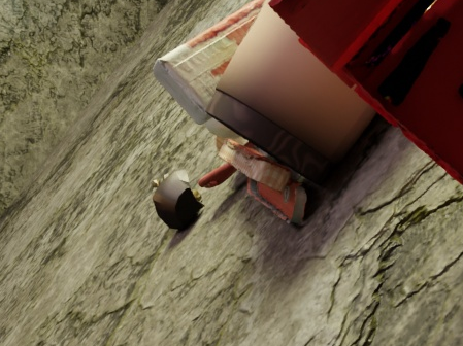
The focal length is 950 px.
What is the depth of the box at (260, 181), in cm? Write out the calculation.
Edge pixels: (216, 141), (305, 209)
Actual span ≈ 11.0 cm
Apparent span = √((305 - 216)² + (209 - 141)²) = 112 px
Distance from the camera = focal length · actual span / apparent span = 950 · 11.0 / 112 = 93.3 cm
